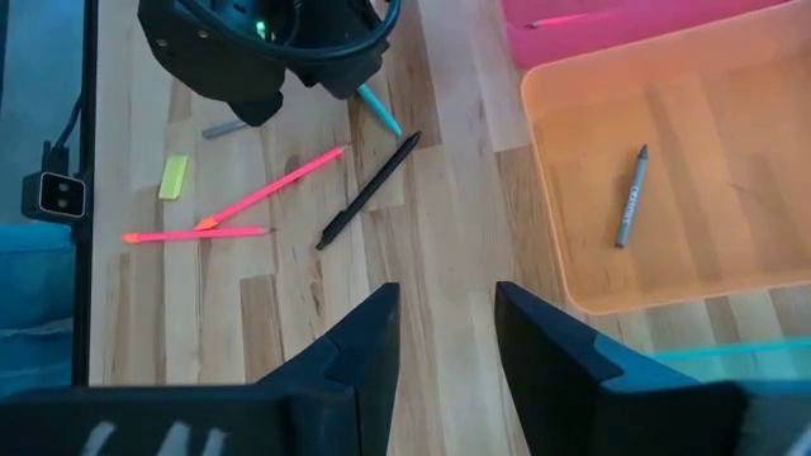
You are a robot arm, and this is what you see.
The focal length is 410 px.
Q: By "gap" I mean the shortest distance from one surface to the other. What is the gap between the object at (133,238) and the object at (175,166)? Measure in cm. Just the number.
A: 3.6
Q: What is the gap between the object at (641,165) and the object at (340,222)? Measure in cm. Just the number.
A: 18.8
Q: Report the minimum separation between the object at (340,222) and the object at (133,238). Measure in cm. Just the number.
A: 5.9
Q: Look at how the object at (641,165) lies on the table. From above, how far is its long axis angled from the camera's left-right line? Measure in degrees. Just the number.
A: 71
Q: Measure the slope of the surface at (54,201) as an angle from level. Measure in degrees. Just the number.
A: 85
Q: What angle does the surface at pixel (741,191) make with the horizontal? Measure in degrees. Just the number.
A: 1
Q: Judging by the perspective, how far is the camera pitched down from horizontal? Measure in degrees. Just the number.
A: 73
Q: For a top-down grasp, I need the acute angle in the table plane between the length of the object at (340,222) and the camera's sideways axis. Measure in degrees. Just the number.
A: 46
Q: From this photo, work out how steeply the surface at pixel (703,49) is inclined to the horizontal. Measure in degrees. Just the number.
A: 89
